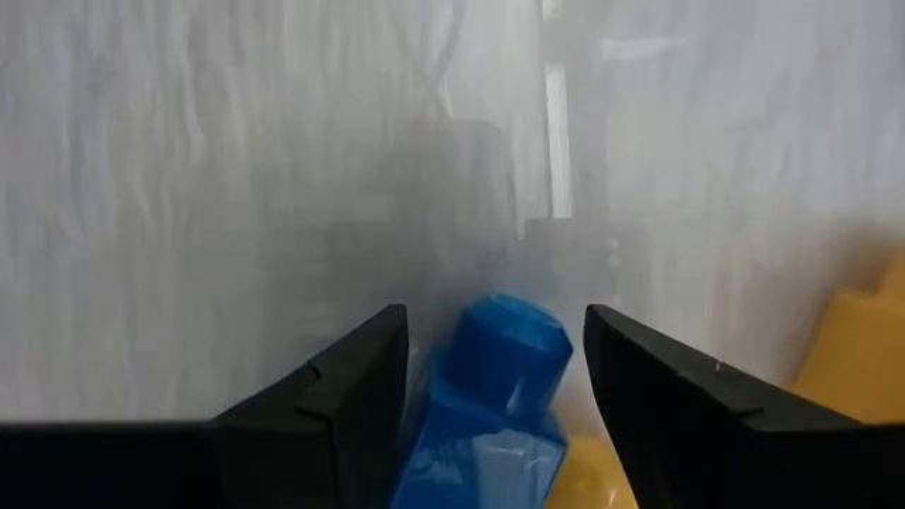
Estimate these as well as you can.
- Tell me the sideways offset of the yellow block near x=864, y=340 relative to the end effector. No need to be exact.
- For the yellow block near x=864, y=340: 9 cm to the right.
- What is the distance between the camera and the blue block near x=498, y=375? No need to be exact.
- Depth: 10 cm.
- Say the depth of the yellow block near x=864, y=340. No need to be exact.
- Close to 11 cm.
